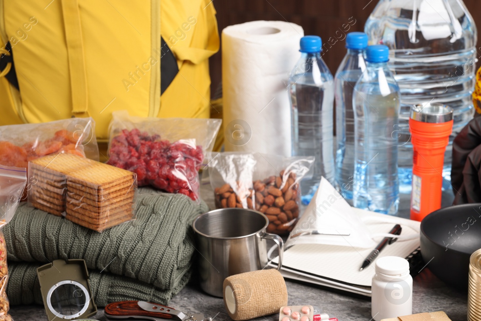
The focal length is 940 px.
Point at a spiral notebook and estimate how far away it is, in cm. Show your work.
Position in the image: (349, 258)
Edge pixels: (283, 275), (419, 241)
Size in pixels = sqrt((419 - 283)^2 + (275 - 241)^2) = 140 px
Real size: about 16.8 cm
Depth = focal length * real size / size in pixels = 940 * 16.8 / 140 = 112.8 cm
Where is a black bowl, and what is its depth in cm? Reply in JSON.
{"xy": [476, 234], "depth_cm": 114.2}
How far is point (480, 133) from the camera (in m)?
1.19
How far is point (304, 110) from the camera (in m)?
1.29
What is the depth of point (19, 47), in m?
1.25
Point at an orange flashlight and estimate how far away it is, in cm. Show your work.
Position in the image: (428, 155)
Edge pixels: (420, 220), (433, 103)
Size in pixels = sqrt((433 - 420)^2 + (220 - 103)^2) = 118 px
Real size: about 14.8 cm
Depth = focal length * real size / size in pixels = 940 * 14.8 / 118 = 117.9 cm
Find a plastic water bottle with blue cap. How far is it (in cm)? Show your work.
Position in the image: (347, 110)
Edge pixels: (343, 197), (353, 32)
Size in pixels = sqrt((353 - 343)^2 + (197 - 32)^2) = 165 px
Real size: about 22.5 cm
Depth = focal length * real size / size in pixels = 940 * 22.5 / 165 = 128.2 cm
